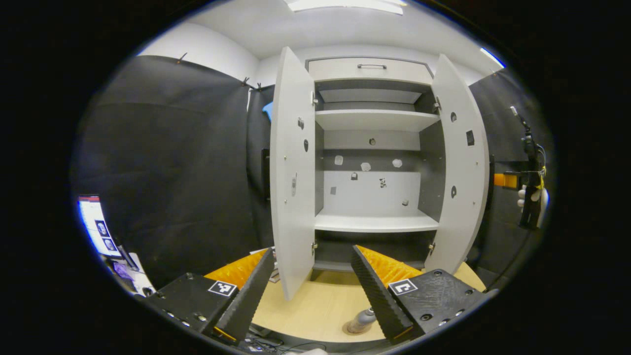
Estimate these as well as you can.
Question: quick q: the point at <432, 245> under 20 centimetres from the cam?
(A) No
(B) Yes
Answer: (A) No

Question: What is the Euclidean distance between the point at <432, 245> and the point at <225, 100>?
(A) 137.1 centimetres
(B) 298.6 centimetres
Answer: (A) 137.1 centimetres

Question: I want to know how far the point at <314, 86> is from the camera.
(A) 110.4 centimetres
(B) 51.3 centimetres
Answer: (B) 51.3 centimetres

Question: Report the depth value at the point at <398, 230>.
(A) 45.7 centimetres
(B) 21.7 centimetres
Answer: (A) 45.7 centimetres

